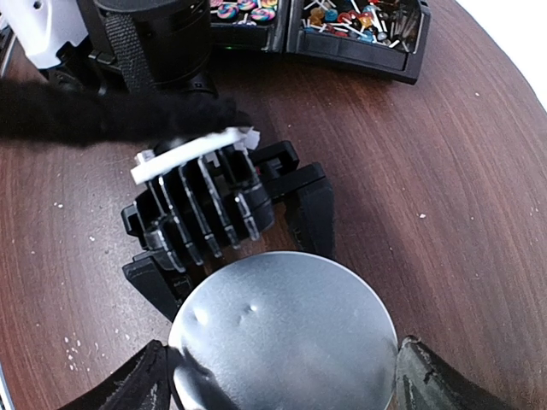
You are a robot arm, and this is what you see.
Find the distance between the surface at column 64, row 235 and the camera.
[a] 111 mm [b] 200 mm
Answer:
[b] 200 mm
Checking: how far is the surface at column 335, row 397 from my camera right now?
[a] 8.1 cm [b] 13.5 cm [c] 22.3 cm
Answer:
[a] 8.1 cm
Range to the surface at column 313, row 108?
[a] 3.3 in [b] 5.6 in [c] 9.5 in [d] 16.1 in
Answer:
[c] 9.5 in
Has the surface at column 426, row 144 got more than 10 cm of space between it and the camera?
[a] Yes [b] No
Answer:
[a] Yes
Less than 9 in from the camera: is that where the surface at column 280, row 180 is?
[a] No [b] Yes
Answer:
[b] Yes
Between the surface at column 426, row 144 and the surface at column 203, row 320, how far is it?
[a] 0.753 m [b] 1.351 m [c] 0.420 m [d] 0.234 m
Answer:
[d] 0.234 m
